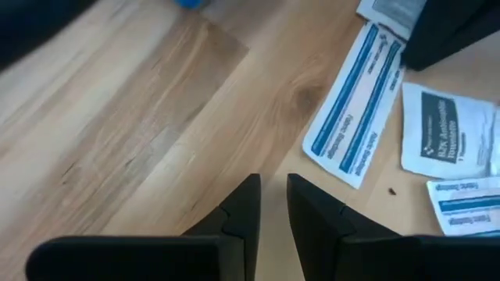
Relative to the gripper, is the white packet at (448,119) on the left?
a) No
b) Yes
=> a
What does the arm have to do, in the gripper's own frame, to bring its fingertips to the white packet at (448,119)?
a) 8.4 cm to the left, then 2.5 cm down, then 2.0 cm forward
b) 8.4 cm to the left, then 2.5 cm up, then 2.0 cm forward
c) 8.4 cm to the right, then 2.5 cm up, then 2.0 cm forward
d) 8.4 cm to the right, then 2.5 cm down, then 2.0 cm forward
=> c
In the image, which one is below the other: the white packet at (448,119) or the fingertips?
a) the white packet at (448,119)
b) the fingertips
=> b
